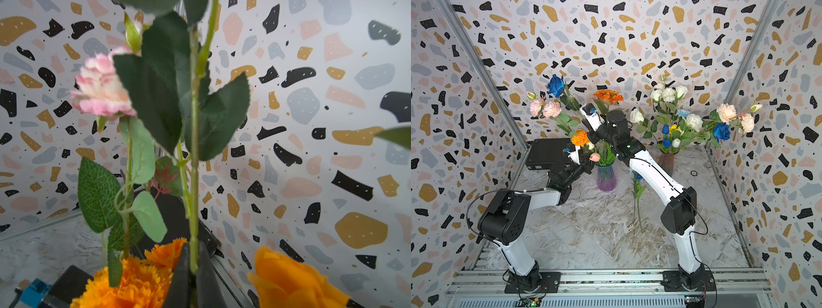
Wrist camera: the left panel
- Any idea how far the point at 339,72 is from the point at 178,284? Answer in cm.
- 35.9 centimetres
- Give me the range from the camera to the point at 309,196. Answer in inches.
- 13.7 inches
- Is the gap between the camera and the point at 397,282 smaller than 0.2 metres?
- no
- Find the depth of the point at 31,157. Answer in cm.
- 43.4 centimetres
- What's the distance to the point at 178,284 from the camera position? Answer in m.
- 0.065 metres
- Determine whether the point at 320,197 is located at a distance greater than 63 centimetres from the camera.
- no
